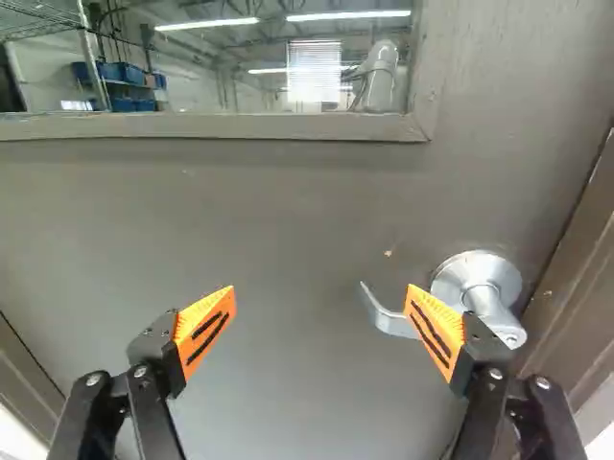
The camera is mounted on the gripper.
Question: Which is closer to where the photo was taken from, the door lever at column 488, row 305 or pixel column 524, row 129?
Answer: Pixel column 524, row 129 is nearer.

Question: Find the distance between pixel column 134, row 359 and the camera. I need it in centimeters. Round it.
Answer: Estimated at 11 cm.

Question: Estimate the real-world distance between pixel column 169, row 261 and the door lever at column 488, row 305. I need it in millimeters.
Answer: Roughly 370 mm in a straight line.

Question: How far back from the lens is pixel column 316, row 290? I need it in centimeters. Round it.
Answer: The depth is 28 cm.

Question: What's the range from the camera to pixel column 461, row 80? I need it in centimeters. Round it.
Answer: I'd say 18 cm.

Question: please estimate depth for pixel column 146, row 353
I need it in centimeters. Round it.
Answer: Estimated at 11 cm.

